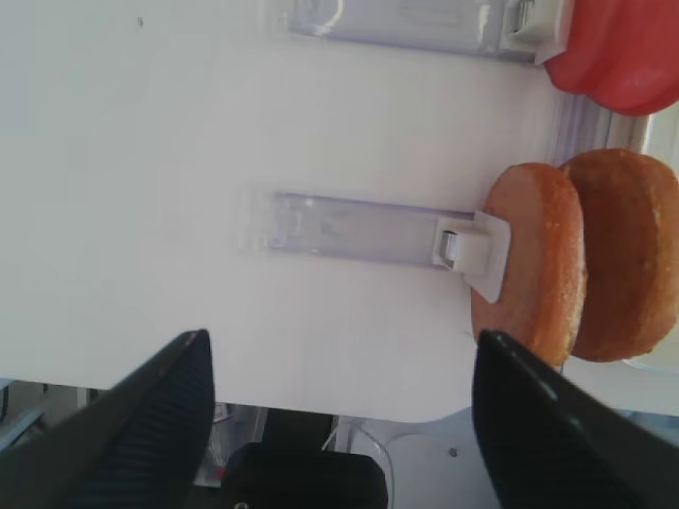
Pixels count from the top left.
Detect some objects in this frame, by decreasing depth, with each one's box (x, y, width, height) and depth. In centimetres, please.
clear plastic container: [241, 192, 232, 77]; 28.7 cm
white plastic clip: [432, 211, 79, 92]; 24.7 cm
white plastic clip: [501, 0, 73, 65]; 23.6 cm
red bell pepper: [545, 0, 134, 115]; 22.5 cm
brown bread bun: [562, 150, 117, 212]; 20.8 cm
brown bread bun: [471, 163, 115, 203]; 19.6 cm

